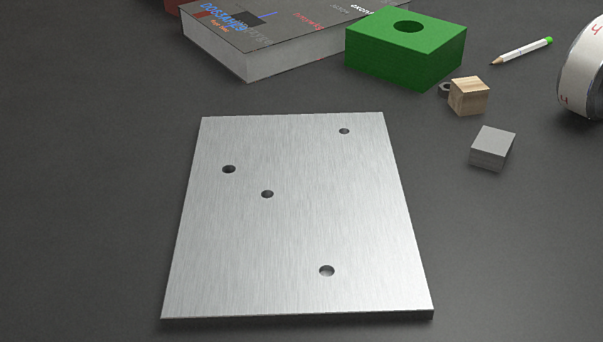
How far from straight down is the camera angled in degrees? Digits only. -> 52
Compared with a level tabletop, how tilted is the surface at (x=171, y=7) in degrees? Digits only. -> 90
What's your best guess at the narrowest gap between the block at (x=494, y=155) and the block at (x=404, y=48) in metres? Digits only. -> 0.084
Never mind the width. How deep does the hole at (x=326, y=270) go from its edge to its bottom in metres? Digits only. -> 0.005
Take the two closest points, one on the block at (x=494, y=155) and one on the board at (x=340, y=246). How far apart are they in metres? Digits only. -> 0.058
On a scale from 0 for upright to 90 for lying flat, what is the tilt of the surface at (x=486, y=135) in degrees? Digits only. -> 90
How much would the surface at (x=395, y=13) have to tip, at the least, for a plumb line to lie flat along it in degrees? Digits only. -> 90
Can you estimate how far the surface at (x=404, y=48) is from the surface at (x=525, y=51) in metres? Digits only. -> 0.149
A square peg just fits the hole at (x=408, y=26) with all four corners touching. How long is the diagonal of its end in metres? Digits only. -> 0.029
